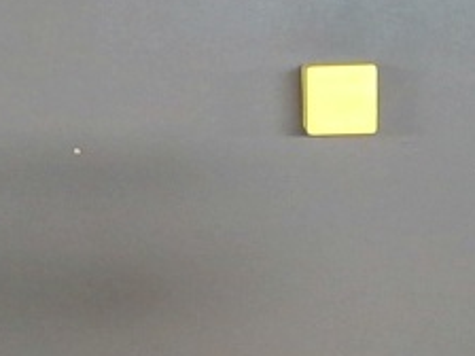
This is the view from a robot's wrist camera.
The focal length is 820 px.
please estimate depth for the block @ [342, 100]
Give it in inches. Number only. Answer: 23.0
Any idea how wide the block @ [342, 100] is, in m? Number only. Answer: 0.057
